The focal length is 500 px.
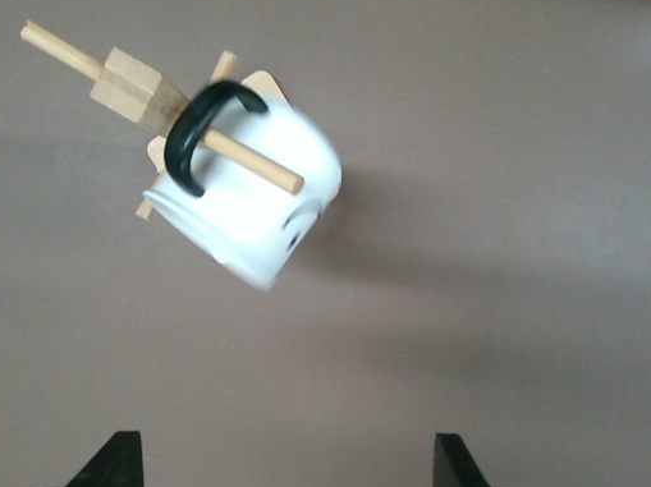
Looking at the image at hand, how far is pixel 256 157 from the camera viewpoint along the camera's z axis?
0.238 meters

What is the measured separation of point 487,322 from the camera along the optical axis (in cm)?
56.7

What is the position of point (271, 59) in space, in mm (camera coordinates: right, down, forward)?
(-59, -203, 559)

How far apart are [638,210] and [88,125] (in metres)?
0.629

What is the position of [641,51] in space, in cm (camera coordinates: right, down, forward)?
(34.9, -21.1, 56.0)

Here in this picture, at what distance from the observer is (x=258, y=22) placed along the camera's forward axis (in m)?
0.558

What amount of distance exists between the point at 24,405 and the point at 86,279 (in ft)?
0.561

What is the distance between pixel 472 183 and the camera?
0.563m

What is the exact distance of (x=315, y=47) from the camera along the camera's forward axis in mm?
559

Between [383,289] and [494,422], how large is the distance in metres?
0.206

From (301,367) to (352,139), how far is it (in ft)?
0.871

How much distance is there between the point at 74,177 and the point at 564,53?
565mm

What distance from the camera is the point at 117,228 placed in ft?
1.849

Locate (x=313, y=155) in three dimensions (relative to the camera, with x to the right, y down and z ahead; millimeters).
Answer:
(-7, -51, 290)

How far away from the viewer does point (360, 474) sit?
1.875ft

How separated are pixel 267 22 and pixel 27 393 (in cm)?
51.0

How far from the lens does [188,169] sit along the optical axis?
0.811 ft

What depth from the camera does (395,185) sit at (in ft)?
1.846
